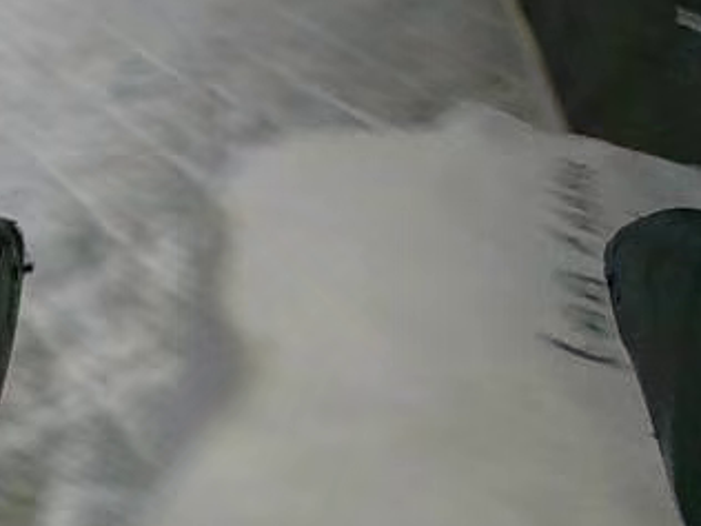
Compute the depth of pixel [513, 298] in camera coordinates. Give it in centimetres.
approx. 39.7 centimeters
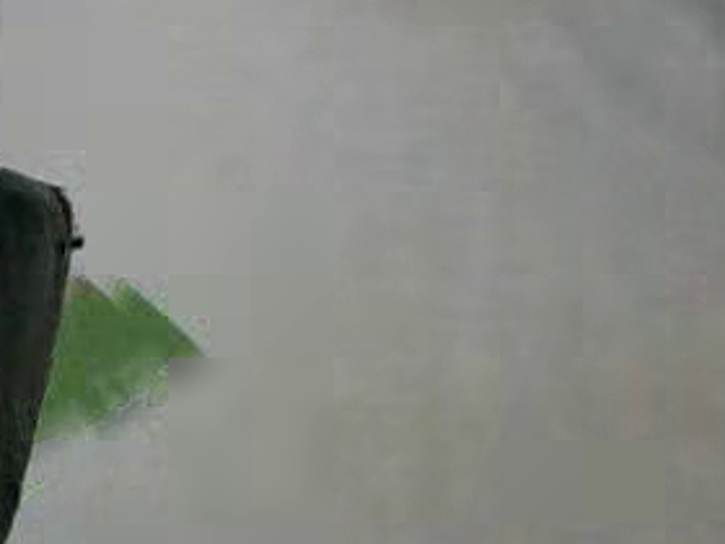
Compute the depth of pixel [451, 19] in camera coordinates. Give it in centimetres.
approx. 23.4 centimeters
